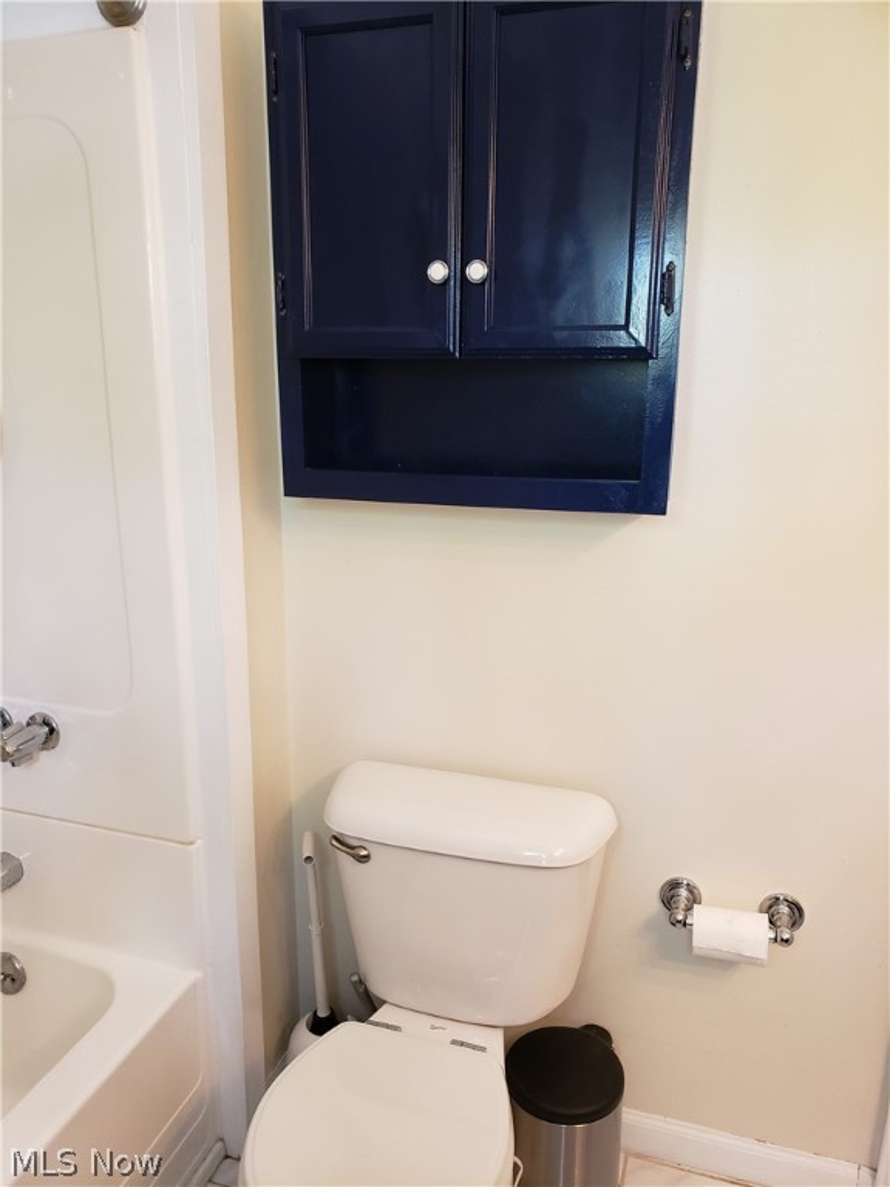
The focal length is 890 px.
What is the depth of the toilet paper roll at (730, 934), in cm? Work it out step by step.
Edge pixels: (690, 929), (770, 939)
True span: about 12.4 cm
Span in pixels = sqrt((770 - 690)^2 + (939 - 929)^2) = 81 px
Distance from the camera = focal length * true span / span in pixels = 890 * 12.4 / 81 = 136.2 cm
